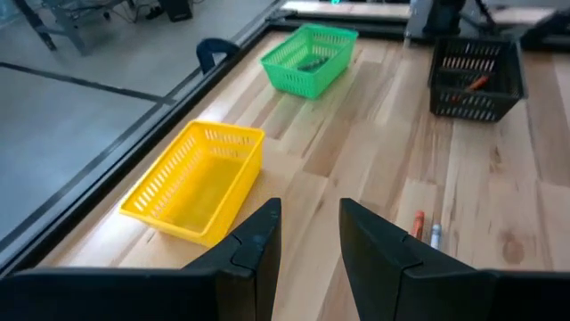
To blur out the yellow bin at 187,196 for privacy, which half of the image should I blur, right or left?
left
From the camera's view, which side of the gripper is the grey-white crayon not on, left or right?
left
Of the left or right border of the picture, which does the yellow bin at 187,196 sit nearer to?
left
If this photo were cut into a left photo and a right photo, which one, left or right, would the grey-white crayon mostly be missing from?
left
